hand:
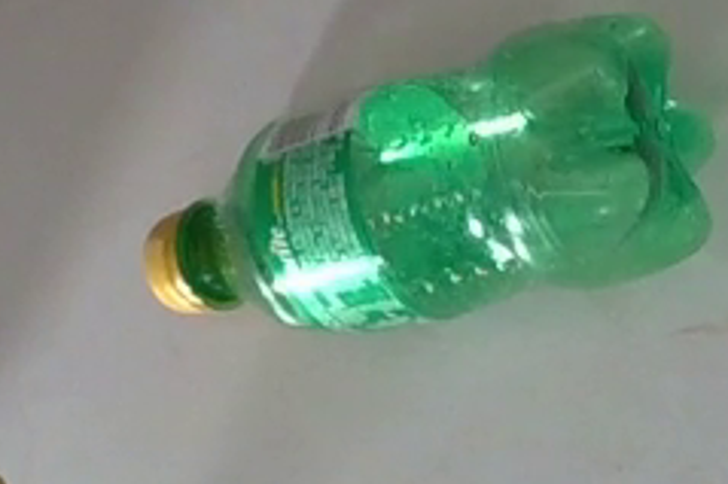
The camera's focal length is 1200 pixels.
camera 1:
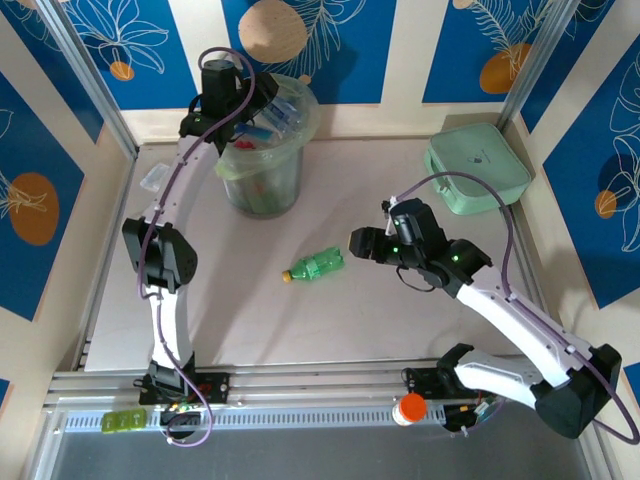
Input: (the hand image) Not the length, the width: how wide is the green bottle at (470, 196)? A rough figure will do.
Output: It measures about 6 centimeters.
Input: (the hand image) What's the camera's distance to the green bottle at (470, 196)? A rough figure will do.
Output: Depth: 27 centimeters.
